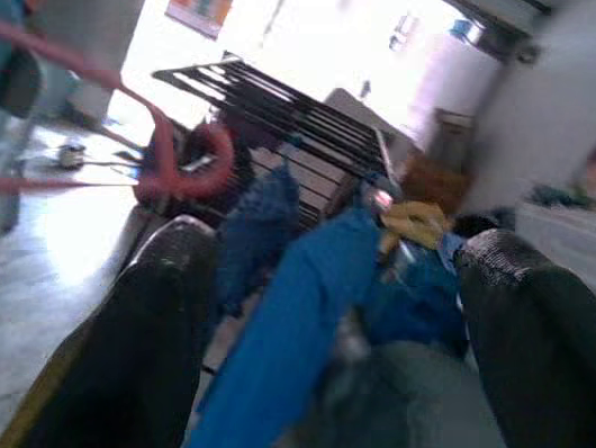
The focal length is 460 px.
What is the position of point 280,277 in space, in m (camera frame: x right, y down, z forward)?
(-0.029, 0.093, 0.807)

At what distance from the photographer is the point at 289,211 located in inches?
35.11

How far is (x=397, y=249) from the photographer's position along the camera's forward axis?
3.880 ft

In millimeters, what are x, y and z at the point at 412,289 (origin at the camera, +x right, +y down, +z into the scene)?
(261, 148, 1029)

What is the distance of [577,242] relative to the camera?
89.2 centimetres

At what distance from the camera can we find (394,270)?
1.13m

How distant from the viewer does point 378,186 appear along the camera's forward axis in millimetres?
898

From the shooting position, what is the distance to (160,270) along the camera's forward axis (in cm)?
7.4

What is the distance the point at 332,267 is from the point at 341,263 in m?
0.03

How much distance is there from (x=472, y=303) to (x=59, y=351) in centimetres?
7.5

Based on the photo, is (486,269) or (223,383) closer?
(486,269)

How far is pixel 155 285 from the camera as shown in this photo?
0.07 m

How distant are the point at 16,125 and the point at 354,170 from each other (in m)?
0.81

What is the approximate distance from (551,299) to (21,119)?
1210 millimetres

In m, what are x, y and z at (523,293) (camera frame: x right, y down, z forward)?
(0.037, 0.011, 0.074)

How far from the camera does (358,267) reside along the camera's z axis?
0.96 meters

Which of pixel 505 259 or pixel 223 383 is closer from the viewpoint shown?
pixel 505 259

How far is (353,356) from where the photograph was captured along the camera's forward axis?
1044 millimetres

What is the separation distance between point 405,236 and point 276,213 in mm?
477

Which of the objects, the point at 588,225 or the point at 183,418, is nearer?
the point at 183,418

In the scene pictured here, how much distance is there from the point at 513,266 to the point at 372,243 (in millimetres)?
895
